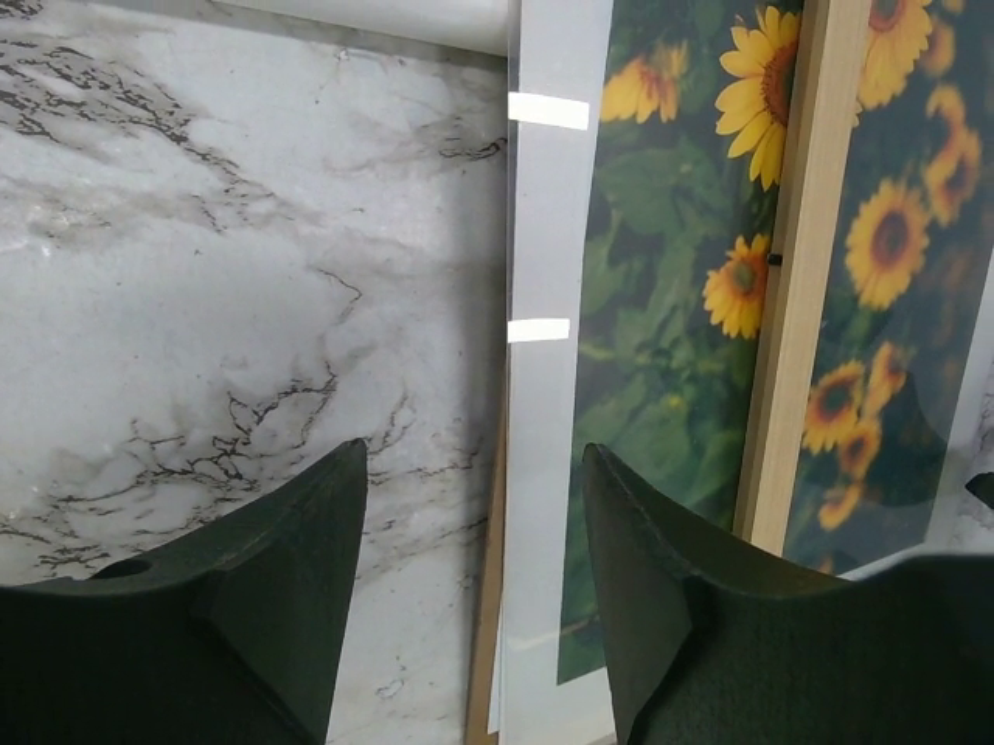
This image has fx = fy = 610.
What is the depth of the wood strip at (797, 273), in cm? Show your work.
Actual span ≈ 2.0 cm
Edges: (771, 270), (826, 278)
Apparent span = √((826 - 771)² + (278 - 270)²) = 56 px
Distance from the camera = focal length · actual span / apparent span = 610 · 2.0 / 56 = 21.8 cm
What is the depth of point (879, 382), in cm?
28.8
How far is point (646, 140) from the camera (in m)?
0.194
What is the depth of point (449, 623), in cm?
21.6
